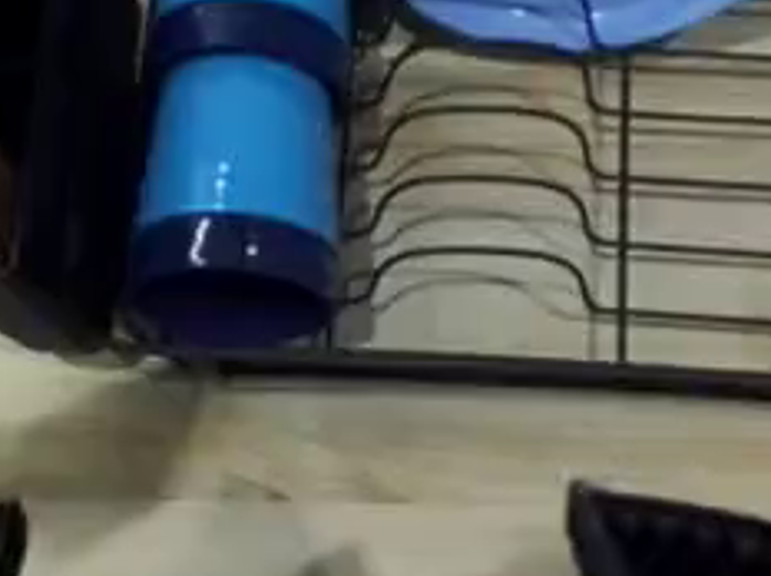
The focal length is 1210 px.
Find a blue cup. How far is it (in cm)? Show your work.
Location: (233, 283)
Edge pixels: (233, 54), (233, 345)
Apparent size = 345 - 54 = 291 px
Physical size ~ 10.0 cm
Distance from the camera = focal length * physical size / apparent size = 1210 * 10.0 / 291 = 41.6 cm
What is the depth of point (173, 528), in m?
0.466
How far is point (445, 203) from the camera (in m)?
0.483
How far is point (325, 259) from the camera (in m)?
0.407
